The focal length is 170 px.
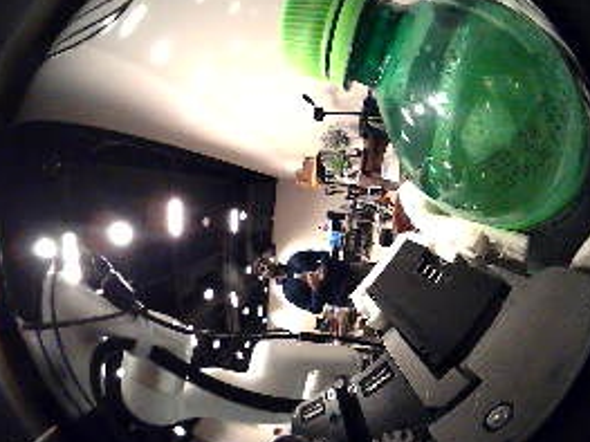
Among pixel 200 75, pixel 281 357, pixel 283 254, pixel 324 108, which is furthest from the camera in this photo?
pixel 283 254

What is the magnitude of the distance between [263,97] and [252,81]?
0.21m

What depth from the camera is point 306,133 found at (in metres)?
1.83

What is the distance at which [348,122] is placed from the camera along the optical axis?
140.2 centimetres

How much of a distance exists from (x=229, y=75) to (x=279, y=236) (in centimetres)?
667.3

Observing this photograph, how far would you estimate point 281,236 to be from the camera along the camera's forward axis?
286.68 inches

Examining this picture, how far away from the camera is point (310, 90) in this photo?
98.7 centimetres

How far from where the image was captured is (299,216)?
6935 millimetres

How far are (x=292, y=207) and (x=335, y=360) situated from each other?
6.82 metres

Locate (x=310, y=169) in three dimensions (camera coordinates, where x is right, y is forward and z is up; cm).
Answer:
(25.2, 277.9, 85.4)

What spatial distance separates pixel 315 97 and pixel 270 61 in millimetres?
451

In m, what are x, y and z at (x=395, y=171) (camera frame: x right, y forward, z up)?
(0.708, 1.070, 0.350)

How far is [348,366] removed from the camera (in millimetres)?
264

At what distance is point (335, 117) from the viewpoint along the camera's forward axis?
1352mm

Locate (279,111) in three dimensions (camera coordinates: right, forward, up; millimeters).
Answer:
(-153, 1343, 952)

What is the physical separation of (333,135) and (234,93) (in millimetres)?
939

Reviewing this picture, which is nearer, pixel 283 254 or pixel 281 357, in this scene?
pixel 281 357

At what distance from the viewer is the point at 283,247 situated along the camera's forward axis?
285.44 inches

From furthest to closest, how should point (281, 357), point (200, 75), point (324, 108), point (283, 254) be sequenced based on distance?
point (283, 254)
point (324, 108)
point (200, 75)
point (281, 357)

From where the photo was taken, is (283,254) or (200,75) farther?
(283,254)

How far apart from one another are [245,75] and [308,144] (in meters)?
1.48

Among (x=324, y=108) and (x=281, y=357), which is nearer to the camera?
(x=281, y=357)

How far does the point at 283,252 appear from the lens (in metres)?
7.26
